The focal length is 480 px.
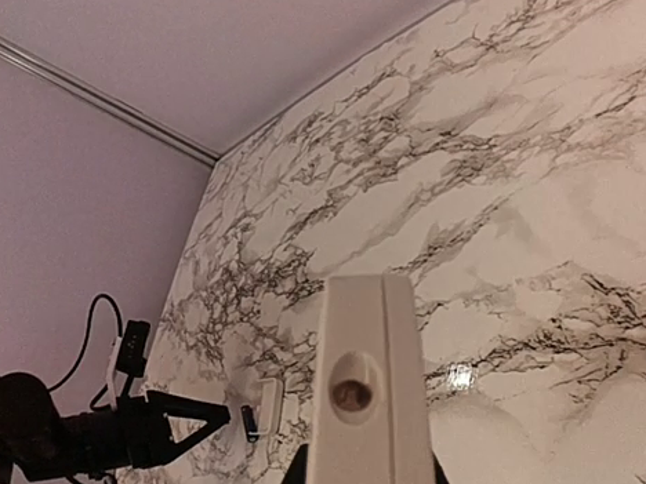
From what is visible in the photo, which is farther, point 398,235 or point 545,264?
point 398,235

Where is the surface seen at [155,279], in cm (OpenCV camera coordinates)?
(-35.2, 8.0, 95.8)

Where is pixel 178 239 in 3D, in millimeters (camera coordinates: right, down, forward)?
(-314, -4, 1005)

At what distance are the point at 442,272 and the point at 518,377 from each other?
103 mm

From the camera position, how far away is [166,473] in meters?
0.588

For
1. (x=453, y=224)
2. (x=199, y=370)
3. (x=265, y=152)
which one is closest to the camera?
(x=453, y=224)

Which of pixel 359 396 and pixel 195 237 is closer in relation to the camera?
pixel 359 396

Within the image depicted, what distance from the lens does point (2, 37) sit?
805mm

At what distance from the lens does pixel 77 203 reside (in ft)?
2.925

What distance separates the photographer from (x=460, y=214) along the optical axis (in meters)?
0.336

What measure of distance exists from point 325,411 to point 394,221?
0.347 m

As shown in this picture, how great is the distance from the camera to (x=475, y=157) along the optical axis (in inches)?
13.55

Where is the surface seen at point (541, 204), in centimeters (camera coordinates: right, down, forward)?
(13.7, -2.3, 27.7)

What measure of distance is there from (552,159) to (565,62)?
0.273 ft

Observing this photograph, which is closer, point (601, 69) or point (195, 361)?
point (601, 69)

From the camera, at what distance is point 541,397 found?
0.227m

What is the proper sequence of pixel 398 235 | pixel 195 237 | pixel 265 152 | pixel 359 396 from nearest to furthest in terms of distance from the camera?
pixel 359 396 → pixel 398 235 → pixel 265 152 → pixel 195 237

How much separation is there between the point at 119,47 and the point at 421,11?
554 mm

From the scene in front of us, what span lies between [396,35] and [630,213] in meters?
0.410

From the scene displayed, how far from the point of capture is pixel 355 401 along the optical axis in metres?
0.061

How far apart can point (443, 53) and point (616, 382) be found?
0.357 meters

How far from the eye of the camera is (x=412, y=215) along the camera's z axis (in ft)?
1.252

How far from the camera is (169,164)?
1.024 meters
